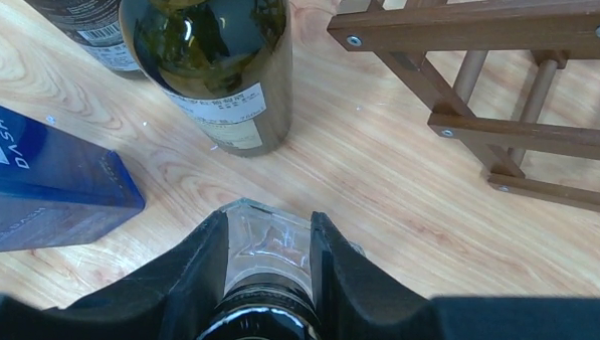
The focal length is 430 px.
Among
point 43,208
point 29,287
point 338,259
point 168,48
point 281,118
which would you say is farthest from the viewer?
point 29,287

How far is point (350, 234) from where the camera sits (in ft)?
1.166

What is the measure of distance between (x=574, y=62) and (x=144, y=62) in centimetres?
36.5

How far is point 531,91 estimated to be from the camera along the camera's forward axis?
0.359 meters

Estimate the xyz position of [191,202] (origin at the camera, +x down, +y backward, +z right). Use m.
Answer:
(0.027, -0.358, -0.091)

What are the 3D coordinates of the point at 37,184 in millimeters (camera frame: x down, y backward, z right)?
(7, -209, -130)

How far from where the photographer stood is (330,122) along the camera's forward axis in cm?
36.7

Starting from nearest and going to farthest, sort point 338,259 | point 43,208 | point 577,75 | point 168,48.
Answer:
point 338,259 → point 168,48 → point 43,208 → point 577,75

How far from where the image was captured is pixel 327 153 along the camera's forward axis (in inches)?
14.32

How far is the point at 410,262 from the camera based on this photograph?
1.157 feet

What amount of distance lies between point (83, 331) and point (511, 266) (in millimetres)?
368

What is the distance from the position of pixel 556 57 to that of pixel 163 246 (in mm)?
354

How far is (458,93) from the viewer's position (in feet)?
0.899

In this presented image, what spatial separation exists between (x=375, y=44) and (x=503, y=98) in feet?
0.713

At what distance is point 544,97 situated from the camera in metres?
0.355

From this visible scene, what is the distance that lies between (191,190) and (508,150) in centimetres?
25.8

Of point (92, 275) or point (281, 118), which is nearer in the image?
point (281, 118)

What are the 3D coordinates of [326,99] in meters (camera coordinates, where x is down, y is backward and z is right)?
(-0.061, -0.370, 0.022)

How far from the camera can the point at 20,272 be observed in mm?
350

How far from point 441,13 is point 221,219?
113mm

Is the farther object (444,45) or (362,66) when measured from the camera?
(362,66)

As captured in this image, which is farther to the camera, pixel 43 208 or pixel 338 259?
pixel 43 208

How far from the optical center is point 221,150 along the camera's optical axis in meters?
0.364
